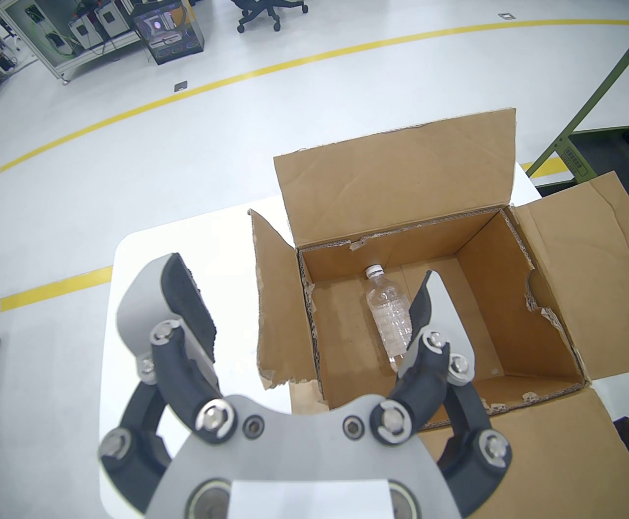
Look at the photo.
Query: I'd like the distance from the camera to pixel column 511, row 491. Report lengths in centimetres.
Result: 19.7 cm
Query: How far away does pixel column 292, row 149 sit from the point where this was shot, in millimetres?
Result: 1448 mm
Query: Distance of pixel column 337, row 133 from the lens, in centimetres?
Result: 145.2 cm
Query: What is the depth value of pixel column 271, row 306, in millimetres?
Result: 203 mm
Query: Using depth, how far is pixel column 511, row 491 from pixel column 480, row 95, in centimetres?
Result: 204.3 cm
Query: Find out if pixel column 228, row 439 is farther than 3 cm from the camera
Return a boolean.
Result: true
